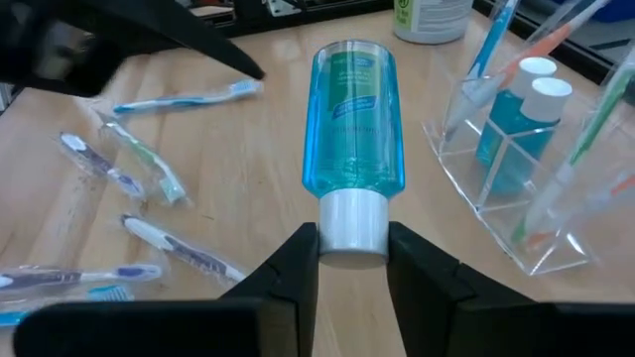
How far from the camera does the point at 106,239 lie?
0.880ft

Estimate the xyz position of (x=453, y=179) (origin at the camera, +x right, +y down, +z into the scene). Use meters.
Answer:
(0.118, 0.000, 0.278)

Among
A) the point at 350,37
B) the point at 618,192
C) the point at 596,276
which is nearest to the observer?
the point at 618,192

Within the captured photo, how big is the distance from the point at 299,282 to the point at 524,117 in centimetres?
21.4

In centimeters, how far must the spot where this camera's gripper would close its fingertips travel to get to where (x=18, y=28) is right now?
14.8

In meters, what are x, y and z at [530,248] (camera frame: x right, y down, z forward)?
(0.148, 0.048, 0.222)

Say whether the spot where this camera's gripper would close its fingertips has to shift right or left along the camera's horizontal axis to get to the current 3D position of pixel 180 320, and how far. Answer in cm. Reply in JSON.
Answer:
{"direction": "left", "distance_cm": 2.6}

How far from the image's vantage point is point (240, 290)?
6.2cm

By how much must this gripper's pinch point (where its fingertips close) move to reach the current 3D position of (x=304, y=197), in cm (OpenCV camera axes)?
(-2.3, -0.3, 17.2)

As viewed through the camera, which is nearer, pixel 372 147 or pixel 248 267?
pixel 372 147

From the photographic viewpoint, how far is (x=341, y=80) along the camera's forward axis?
12.0 centimetres

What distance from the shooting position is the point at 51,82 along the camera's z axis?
143 millimetres

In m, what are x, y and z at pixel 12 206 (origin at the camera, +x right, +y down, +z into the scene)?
(-0.295, 0.026, 0.306)

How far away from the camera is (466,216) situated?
252 millimetres

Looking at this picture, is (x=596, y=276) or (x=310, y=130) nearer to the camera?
(x=310, y=130)

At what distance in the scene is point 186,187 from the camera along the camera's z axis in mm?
302

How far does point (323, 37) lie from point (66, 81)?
0.420 metres

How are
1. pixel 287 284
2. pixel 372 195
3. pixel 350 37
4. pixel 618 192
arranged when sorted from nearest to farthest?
pixel 287 284 → pixel 372 195 → pixel 618 192 → pixel 350 37

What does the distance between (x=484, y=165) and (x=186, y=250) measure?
0.857ft

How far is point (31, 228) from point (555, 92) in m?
0.424

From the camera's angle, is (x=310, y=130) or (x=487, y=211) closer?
(x=310, y=130)

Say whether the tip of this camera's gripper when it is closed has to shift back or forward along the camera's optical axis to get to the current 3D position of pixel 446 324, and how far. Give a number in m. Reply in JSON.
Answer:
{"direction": "back", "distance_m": 0.048}

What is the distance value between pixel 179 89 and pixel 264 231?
27.9 centimetres

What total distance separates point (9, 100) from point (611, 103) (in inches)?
26.09

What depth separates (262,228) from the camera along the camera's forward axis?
0.861ft

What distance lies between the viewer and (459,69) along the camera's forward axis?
1.325 feet

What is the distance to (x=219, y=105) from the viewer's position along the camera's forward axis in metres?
0.396
